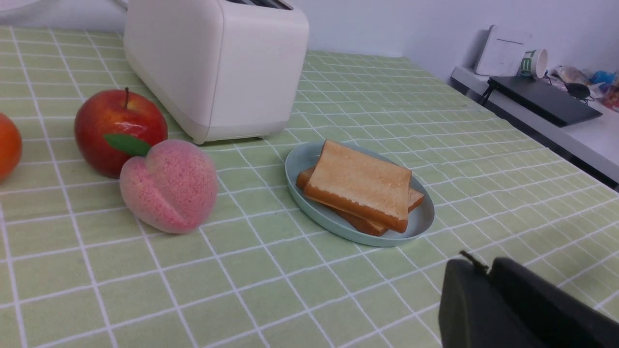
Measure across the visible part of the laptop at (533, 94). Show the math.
Physical span ~ 24.5 cm
Opposite edges: (502, 77), (583, 121)
Span in the image = sqrt((583 - 502)**2 + (121 - 77)**2) = 92 px
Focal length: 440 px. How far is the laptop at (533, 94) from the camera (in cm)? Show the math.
Distance = focal length * physical span / span in the image = 440 * 24.5 / 92 = 117.2 cm
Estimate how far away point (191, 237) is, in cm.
38.8
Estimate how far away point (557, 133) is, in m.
1.101
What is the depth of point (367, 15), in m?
0.973
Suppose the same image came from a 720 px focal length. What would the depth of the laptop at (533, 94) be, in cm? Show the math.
Distance = focal length * physical span / span in the image = 720 * 24.5 / 92 = 191.7 cm
